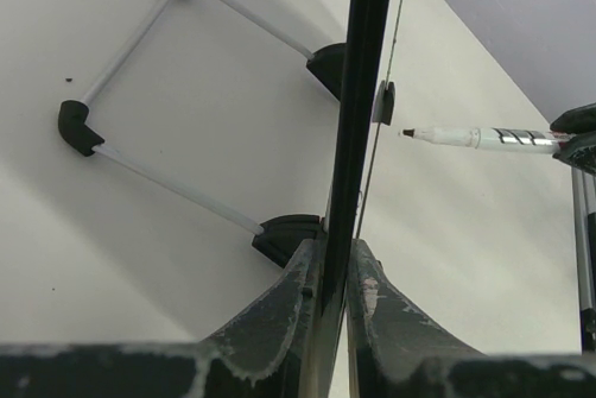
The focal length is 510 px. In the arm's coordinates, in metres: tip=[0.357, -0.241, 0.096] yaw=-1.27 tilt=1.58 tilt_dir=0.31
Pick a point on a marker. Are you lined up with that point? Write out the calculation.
Marker: at (484, 138)
Going straight down, the gripper lands at: (195, 351)
Gap right in the image ≈ 0.073 m
Gap up in the image ≈ 0.080 m
Image right, in the arm's axes = (cos(yaw), sin(yaw)) = (cos(-1.27), sin(-1.27)) = (0.296, -0.955)
Image up, in the arm's axes = (-sin(yaw), cos(yaw)) = (0.955, 0.296)
Move = gap right × image right + gap up × image up = 0.073 × (0.296, -0.955) + 0.080 × (0.955, 0.296) = (0.098, -0.046) m
Target = tip + move = (0.357, -0.241) + (0.098, -0.046) = (0.455, -0.287) m
Distance to move = √(0.098² + (-0.046)²) = 0.108 m
Lined up (within 0.02 m)? 0.108 ≥ 0.02, so no
